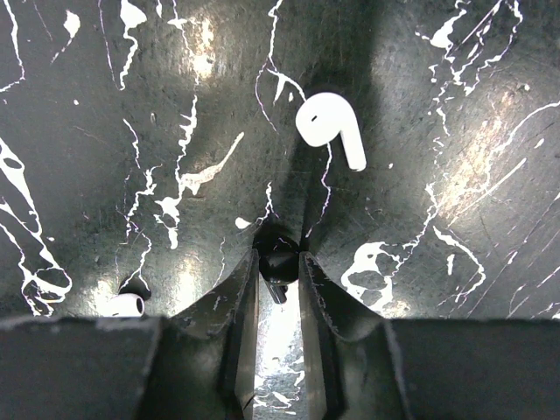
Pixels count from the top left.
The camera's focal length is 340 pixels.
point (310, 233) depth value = 144 millimeters
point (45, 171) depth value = 140 millimeters
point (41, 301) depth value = 181 millimeters
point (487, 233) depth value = 137 millimeters
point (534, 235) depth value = 136 millimeters
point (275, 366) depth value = 192 millimeters
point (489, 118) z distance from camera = 115 millimeters
